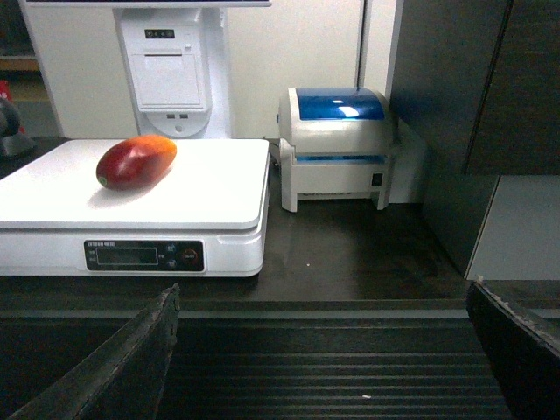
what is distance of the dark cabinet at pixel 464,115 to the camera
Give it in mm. 290 millimetres
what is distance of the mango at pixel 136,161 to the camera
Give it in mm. 403 millimetres
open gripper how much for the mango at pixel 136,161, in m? 0.065 metres
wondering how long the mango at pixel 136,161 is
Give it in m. 0.092 metres
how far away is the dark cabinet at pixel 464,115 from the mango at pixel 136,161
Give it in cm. 33.9 centimetres
